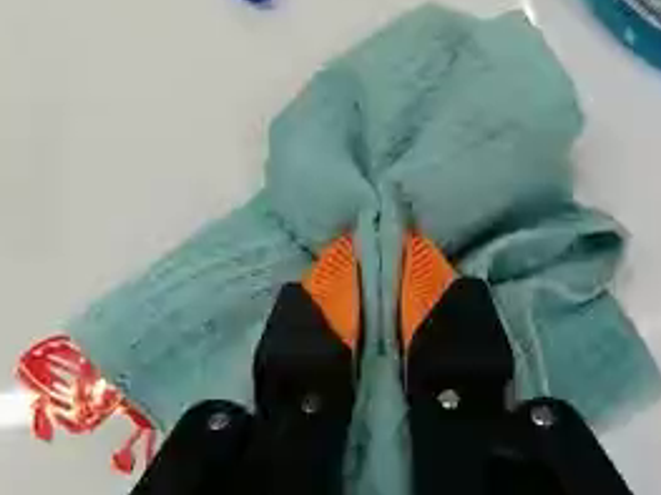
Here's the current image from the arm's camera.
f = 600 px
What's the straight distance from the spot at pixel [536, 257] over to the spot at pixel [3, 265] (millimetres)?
Close to 189 millimeters.
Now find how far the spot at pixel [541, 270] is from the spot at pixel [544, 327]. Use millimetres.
It's about 18 millimeters.
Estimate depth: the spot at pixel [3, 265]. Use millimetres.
Roughly 231 millimeters.
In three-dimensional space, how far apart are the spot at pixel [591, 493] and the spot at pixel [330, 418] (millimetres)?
Roughly 51 millimeters.
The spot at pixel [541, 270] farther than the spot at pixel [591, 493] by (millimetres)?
It's 82 millimeters deeper.
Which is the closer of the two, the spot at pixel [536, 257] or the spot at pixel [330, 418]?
The spot at pixel [330, 418] is nearer the lens.
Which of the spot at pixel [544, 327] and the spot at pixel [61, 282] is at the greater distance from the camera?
It's the spot at pixel [61, 282].
